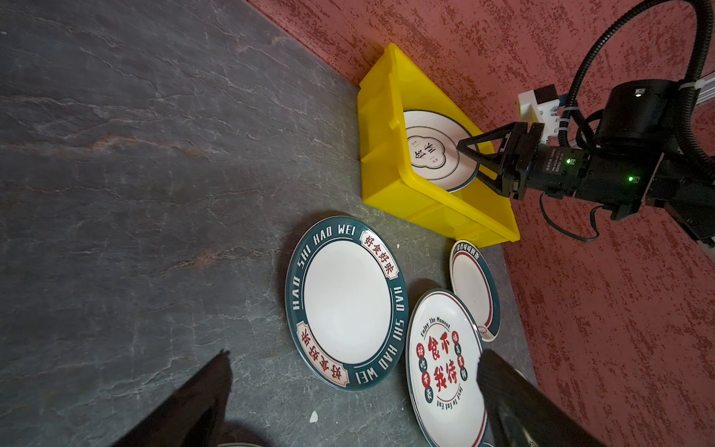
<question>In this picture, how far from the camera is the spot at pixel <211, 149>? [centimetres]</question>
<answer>Around 25.6 centimetres.</answer>
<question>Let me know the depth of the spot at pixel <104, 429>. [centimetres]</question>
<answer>Roughly 15.5 centimetres from the viewpoint.</answer>
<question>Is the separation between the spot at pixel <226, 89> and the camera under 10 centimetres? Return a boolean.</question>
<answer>false</answer>
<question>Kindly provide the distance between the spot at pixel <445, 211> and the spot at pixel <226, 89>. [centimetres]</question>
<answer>approx 33.9 centimetres</answer>
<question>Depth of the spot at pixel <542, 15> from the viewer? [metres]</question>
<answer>I'd estimate 0.406 metres.</answer>
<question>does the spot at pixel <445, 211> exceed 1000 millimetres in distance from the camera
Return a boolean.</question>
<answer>false</answer>
